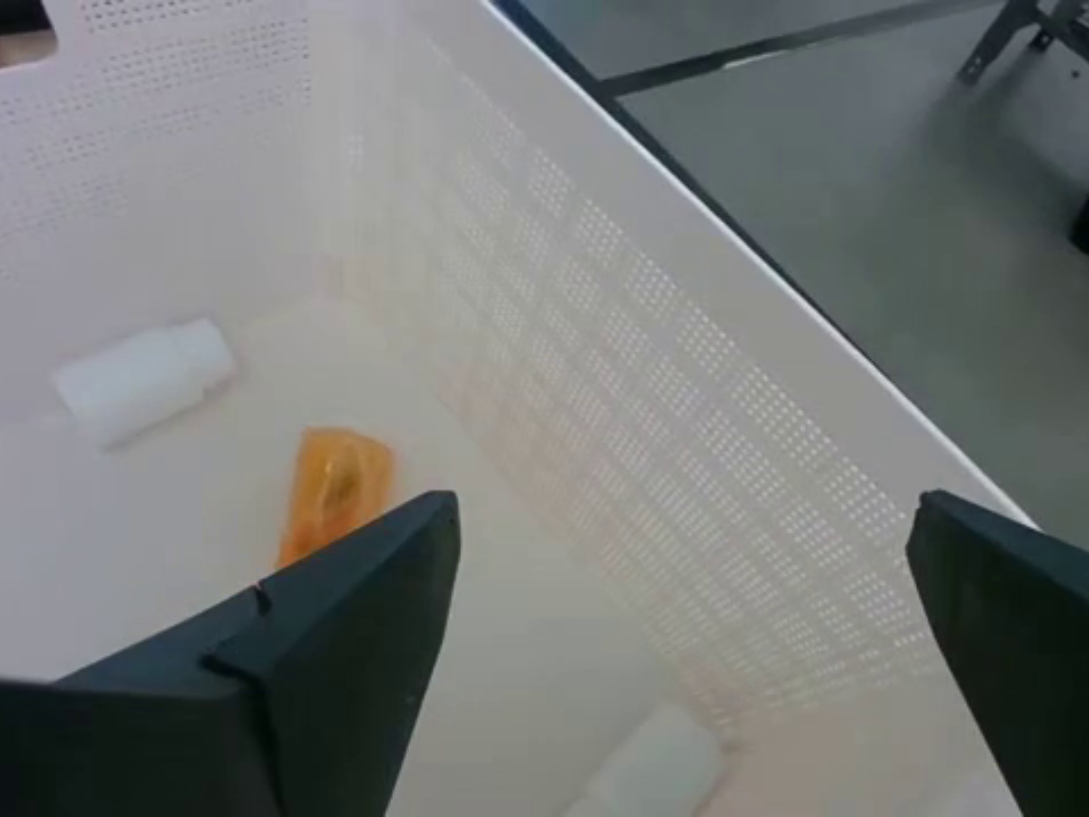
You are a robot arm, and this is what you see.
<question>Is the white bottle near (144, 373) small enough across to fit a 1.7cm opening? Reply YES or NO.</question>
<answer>NO</answer>
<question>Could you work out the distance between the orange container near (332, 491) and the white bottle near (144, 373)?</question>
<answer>I get 102mm.</answer>
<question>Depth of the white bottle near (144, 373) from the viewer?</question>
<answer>Close to 331mm.</answer>
